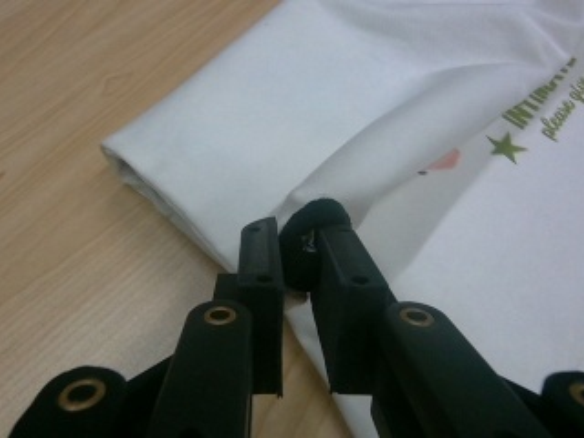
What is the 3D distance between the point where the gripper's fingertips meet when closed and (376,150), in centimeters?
5.0

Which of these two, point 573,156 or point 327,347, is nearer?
point 327,347

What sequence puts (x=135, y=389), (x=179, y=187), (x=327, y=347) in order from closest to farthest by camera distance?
(x=135, y=389) < (x=327, y=347) < (x=179, y=187)

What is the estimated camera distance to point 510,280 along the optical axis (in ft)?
0.509

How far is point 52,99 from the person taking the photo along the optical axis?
201 mm

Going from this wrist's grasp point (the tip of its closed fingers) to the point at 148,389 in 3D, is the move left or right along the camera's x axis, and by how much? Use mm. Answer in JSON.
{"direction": "left", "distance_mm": 22}

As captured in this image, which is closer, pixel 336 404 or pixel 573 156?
pixel 336 404

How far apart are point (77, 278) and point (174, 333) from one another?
48 mm

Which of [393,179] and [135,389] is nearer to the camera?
[135,389]

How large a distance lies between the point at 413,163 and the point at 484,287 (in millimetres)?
53

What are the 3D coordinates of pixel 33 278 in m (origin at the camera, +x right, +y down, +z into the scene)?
(-0.106, 0.024, 0.151)

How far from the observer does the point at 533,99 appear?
0.663 feet

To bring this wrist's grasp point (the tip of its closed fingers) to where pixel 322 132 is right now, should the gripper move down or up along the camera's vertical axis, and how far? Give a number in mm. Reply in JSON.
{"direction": "up", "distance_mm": 42}

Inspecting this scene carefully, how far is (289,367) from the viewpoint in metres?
0.132

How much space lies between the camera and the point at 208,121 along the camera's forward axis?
0.514 feet

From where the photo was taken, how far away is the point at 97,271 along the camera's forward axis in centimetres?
15.4

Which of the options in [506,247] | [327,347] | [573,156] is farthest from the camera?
[573,156]

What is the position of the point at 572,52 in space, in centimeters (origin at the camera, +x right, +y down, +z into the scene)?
(14.0, -8.4, 21.2)

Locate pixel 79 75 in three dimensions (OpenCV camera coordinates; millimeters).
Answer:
(-119, -80, 210)

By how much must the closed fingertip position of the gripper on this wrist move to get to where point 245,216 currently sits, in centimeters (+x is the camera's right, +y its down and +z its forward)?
(-1.5, -0.8, 1.8)

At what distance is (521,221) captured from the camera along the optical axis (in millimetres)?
168

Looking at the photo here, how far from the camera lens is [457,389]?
5.4 cm

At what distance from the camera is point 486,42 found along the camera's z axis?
18.7 cm

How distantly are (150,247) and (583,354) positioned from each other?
0.529 ft

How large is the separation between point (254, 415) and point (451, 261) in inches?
3.64

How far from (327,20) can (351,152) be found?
0.091 metres

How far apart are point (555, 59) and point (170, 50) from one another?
0.194 metres
